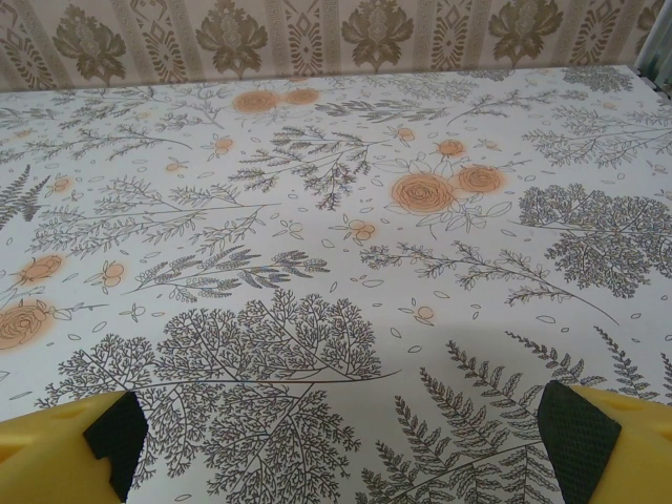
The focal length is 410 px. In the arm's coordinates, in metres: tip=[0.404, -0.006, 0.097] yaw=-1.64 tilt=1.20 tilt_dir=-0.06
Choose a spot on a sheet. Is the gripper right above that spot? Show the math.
Sheet: at (337, 277)
Where the gripper would land: (353, 499)
Offset right in the picture ≈ -0.004 m
Offset up in the picture ≈ 0.107 m
Picture right, in the arm's axes = (cos(yaw), sin(yaw)) = (cos(-1.64), sin(-1.64)) = (-0.069, -0.998)
Picture up, in the arm's axes = (-sin(yaw), cos(yaw)) = (0.998, -0.069)
Move = offset right × picture right + offset up × picture up = -0.004 × (-0.069, -0.998) + 0.107 × (0.998, -0.069) = (0.107, -0.003) m
Goal = tip + move = (0.404, -0.006) + (0.107, -0.003) = (0.511, -0.009) m
Length of the move = √(0.107² + (-0.003)²) = 0.107 m
Lined up (within 0.02 m)? 0.107 ≥ 0.02, so no
